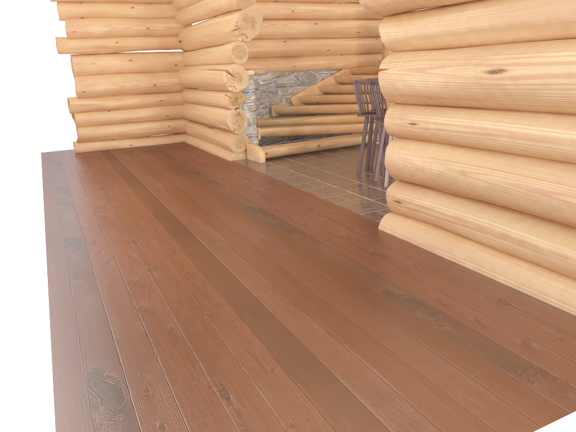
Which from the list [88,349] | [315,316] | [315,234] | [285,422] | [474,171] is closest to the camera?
[285,422]

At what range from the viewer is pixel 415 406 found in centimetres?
233

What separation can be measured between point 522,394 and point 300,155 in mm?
6920

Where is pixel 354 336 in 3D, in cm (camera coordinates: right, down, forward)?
(39, 71, 296)

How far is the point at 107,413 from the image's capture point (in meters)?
2.39

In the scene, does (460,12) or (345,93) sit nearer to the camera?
(460,12)

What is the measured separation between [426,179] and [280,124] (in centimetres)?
580

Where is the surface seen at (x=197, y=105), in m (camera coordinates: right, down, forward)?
(-1.88, -2.30, 10.38)

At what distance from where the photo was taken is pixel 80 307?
3497 millimetres

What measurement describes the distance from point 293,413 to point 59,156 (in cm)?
935

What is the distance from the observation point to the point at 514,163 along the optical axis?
3438 mm

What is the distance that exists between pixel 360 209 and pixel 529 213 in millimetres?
2231

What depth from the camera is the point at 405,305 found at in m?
3.31

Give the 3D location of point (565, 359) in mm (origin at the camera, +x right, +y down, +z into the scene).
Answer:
(1469, 758, 2640)

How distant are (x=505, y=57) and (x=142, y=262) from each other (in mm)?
3203

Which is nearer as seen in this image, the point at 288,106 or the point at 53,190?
the point at 53,190

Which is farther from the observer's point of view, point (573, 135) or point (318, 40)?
point (318, 40)

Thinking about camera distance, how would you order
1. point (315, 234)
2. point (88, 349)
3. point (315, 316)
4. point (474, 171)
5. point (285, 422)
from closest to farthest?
point (285, 422)
point (88, 349)
point (315, 316)
point (474, 171)
point (315, 234)

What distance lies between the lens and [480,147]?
12.2 ft

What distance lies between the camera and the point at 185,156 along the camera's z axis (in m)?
9.43

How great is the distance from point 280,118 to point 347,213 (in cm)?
494

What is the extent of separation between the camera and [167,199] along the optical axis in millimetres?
6307

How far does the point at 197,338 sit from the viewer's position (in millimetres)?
3014
